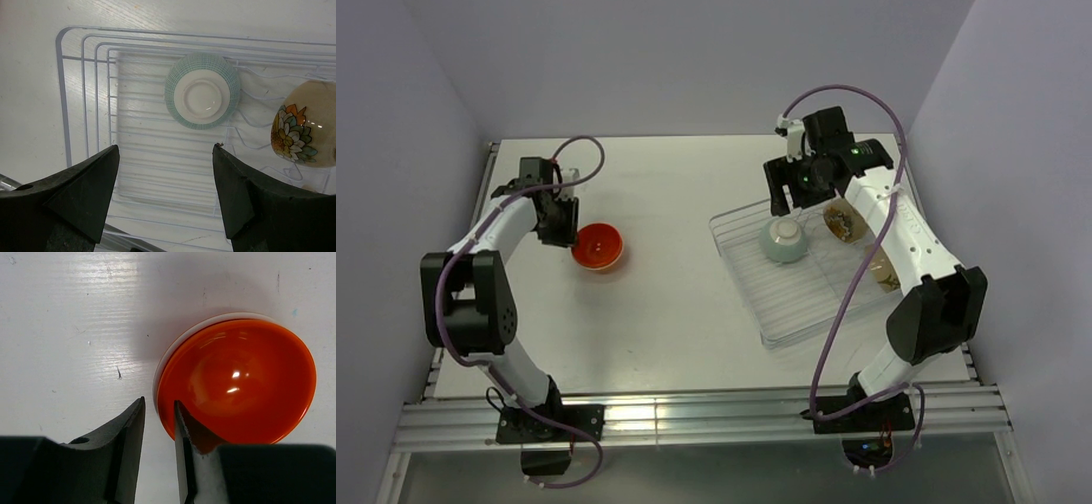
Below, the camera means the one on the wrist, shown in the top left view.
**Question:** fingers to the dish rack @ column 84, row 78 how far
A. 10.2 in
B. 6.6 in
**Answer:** A

